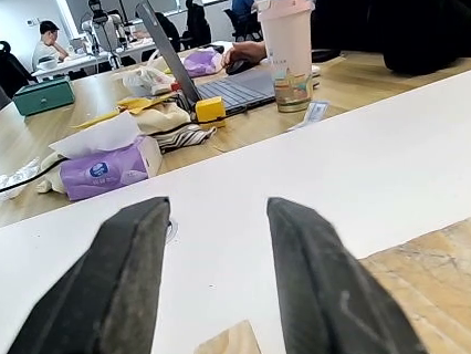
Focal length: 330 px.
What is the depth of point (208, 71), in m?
1.018
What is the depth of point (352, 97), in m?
0.575
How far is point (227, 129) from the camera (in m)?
0.554
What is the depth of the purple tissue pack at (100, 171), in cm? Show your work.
Real size: about 13.4 cm
Opposite edges: (64, 184), (159, 152)
Apparent size = sqrt((159 - 64)^2 + (184 - 152)^2) = 100 px
Depth = focal length * real size / apparent size = 330 * 13.4 / 100 = 44.2 cm
